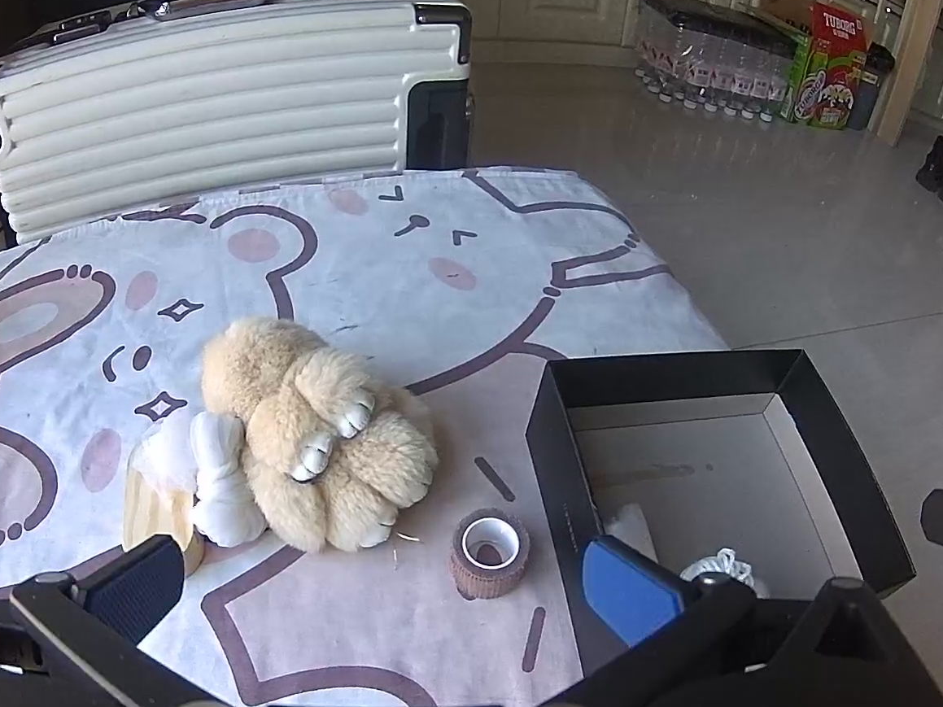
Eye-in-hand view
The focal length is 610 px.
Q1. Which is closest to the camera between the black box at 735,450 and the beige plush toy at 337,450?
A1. The beige plush toy

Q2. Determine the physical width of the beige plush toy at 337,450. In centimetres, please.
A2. 9.4 centimetres

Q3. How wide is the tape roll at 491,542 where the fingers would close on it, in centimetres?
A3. 4.1 centimetres

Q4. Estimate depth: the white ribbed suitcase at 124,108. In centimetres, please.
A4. 47.1 centimetres

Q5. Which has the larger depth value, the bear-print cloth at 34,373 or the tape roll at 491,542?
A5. The bear-print cloth

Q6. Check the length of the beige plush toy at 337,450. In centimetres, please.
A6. 13.9 centimetres

